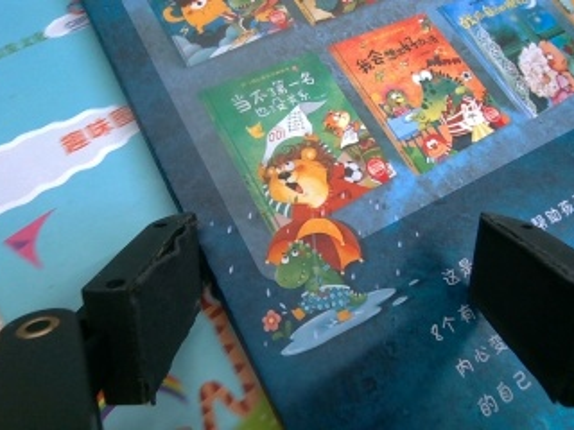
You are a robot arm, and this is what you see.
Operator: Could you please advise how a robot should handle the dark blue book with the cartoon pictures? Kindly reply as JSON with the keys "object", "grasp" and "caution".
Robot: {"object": "dark blue book", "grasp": "pinch it gently by an edge and keep it level while lifting", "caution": "avoid bending the cover or scratching its printed surface"}
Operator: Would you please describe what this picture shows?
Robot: A dark blue children's book cover with Chinese text and colourful cartoon animals lies on a light blue patterned surface, seen between two black gripper fingers.
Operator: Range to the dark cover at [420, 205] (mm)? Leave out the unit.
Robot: 98
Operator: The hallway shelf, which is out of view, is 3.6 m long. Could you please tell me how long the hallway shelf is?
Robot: The hallway shelf is 3.6 m long.
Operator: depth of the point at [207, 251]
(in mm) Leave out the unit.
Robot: 92
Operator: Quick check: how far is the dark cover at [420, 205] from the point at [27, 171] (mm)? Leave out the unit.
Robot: 108
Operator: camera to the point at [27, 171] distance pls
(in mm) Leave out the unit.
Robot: 110
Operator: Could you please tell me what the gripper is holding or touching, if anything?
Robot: The gripper doesn't appear to be holding anything between its fingers.
